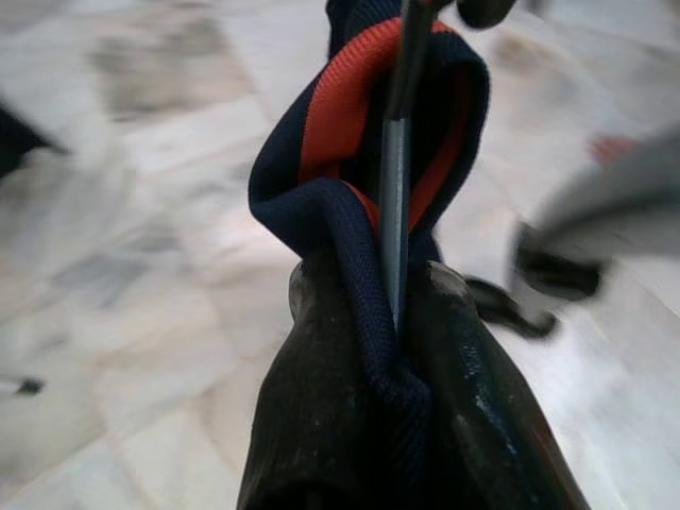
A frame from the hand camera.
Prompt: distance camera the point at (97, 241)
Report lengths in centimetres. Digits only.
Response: 85.1

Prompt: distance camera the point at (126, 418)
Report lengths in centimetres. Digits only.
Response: 77.4

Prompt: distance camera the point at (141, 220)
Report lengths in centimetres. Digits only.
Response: 85.7

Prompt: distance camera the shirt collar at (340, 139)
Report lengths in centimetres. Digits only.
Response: 8.2

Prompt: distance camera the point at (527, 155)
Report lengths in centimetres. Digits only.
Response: 84.3

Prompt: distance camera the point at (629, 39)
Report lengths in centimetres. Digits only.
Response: 90.2

